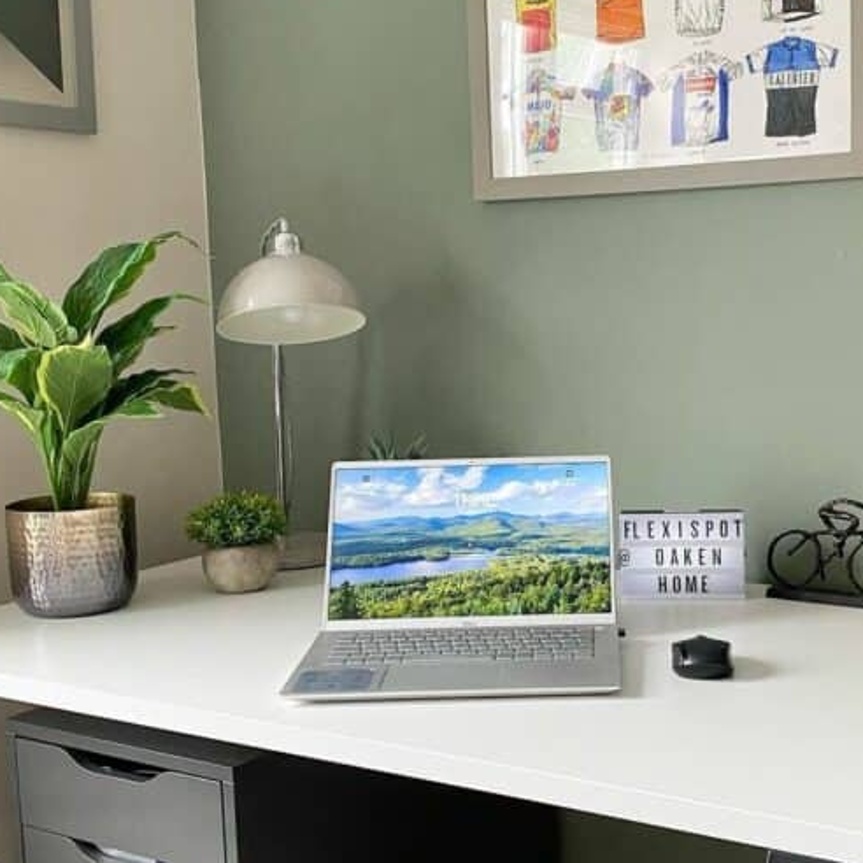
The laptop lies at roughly 2.15 m from the camera.
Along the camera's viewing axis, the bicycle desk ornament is 2.29 m out.
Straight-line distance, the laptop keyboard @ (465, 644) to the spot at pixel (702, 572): 0.32 m.
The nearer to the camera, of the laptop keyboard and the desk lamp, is the laptop keyboard.
